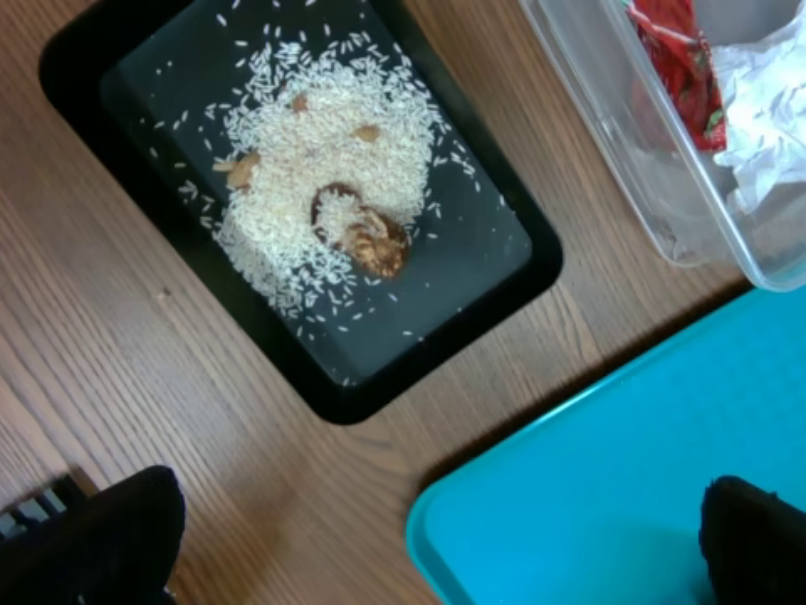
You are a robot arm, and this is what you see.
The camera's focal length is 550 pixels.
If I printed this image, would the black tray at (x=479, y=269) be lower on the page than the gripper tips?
no
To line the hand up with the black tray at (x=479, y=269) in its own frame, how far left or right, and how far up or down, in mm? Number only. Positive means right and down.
[22, 68]
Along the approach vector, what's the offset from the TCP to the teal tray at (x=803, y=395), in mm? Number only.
264
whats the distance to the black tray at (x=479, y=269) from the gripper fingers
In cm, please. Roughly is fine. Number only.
28
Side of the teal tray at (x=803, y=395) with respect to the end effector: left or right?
right
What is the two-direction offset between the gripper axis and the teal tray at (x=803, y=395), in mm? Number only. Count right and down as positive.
[268, 168]
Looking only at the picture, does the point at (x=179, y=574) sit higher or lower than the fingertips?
lower
